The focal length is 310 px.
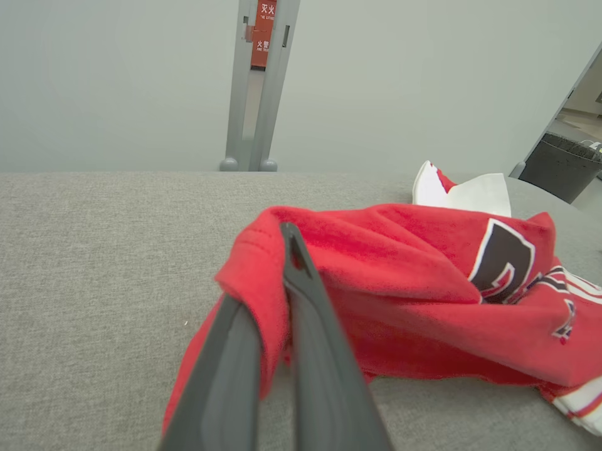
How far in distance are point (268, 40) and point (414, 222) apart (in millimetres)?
510

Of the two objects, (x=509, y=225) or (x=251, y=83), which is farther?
(x=251, y=83)

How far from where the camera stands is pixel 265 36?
1.701 feet

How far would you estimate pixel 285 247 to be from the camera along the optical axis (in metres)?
0.088

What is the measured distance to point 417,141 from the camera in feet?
2.670

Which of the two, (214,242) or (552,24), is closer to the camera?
(214,242)

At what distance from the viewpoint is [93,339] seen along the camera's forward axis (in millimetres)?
152

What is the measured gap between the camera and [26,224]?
20.1 centimetres

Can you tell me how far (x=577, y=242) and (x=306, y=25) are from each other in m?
0.514

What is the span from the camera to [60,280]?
17.3 cm

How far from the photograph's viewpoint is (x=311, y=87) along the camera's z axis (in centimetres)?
60.6

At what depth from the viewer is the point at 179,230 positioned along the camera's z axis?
0.235m

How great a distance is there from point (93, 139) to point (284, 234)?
57.0 cm

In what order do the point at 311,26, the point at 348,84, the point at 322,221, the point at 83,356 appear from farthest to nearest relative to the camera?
the point at 348,84
the point at 311,26
the point at 83,356
the point at 322,221

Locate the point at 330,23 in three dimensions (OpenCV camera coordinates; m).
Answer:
(0.054, -0.367, 0.541)

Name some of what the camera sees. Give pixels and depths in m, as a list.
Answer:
- dark bin (561, 166): 1.124 m
- red cloth (266, 281): 0.074 m
- grey post (270, 92): 0.581 m

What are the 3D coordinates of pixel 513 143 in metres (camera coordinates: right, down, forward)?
(0.661, -0.259, 0.997)

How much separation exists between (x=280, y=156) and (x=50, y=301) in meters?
0.569
